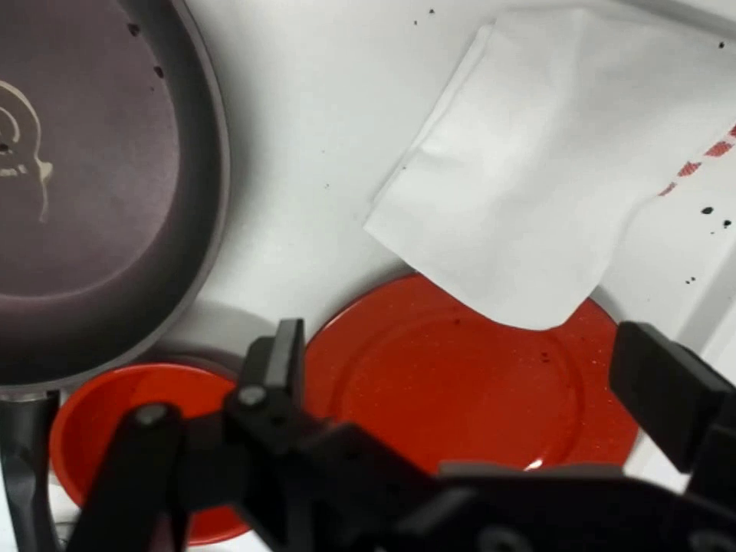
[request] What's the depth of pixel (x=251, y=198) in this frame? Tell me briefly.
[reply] It's about 0.369 m away.
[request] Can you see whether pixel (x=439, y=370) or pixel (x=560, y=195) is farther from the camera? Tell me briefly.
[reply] It's pixel (x=439, y=370).
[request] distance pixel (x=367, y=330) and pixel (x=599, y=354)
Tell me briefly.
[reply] I get 0.166 m.
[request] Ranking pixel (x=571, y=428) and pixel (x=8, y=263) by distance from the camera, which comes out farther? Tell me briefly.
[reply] That's pixel (x=571, y=428).
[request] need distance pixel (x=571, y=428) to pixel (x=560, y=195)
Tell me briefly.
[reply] I'd say 0.205 m.
